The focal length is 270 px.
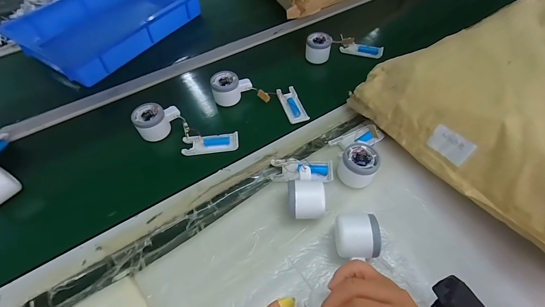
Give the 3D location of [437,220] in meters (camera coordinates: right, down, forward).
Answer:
(0.257, 0.103, 0.421)

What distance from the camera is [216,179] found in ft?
1.576

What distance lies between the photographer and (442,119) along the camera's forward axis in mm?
404

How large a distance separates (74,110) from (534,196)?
2.647 ft

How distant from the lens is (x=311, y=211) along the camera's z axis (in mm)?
389

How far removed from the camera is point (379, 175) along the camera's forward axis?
18.26 inches

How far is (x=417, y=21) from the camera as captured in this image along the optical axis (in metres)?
0.992

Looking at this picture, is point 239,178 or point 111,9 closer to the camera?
point 239,178

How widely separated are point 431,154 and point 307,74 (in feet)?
1.337

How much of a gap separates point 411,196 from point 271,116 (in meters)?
0.311

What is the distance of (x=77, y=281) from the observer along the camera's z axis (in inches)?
15.29

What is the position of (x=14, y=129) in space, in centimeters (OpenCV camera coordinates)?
(-52.1, -4.9, 55.6)

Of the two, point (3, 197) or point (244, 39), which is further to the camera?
point (244, 39)

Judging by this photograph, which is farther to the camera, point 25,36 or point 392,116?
point 25,36

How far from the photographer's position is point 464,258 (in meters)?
0.388

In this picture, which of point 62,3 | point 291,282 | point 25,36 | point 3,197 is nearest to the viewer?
point 291,282

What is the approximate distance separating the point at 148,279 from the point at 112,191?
0.237 metres

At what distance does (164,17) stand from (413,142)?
68.8cm

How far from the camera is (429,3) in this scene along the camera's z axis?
0.938 m

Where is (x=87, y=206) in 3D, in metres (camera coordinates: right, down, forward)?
(-0.352, 0.101, 0.521)

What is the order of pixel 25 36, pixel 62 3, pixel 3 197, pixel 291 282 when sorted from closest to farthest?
pixel 291 282, pixel 3 197, pixel 25 36, pixel 62 3

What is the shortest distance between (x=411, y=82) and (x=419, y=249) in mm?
259

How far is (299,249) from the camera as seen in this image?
0.404 m
